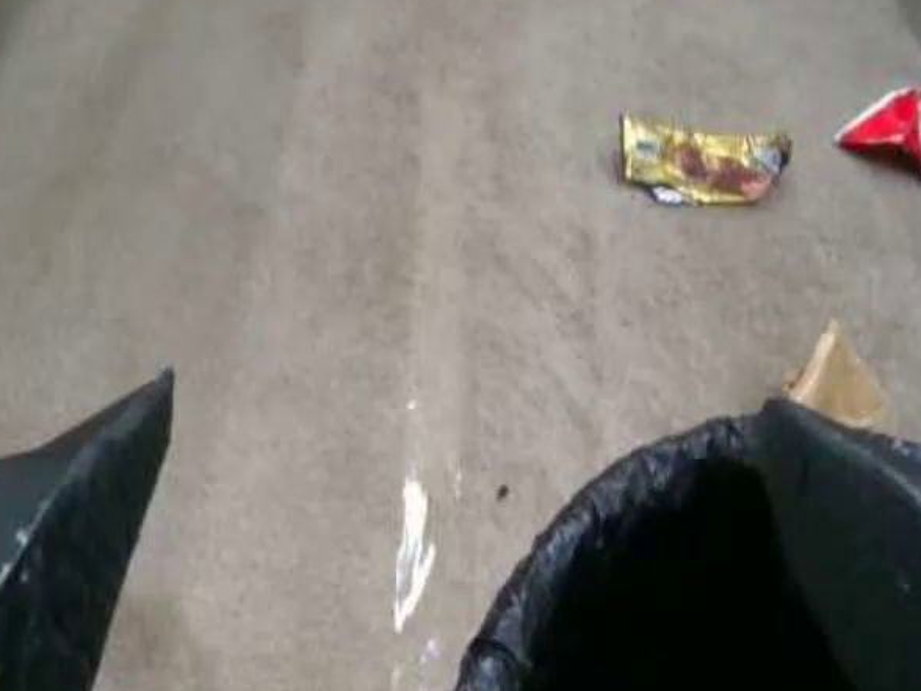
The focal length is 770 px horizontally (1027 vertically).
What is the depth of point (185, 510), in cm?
53.6
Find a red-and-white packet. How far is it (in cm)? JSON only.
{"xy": [920, 121], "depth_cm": 83.9}
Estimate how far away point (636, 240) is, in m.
0.739
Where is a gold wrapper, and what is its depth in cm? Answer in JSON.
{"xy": [689, 168], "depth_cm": 79.0}
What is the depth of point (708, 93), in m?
0.893
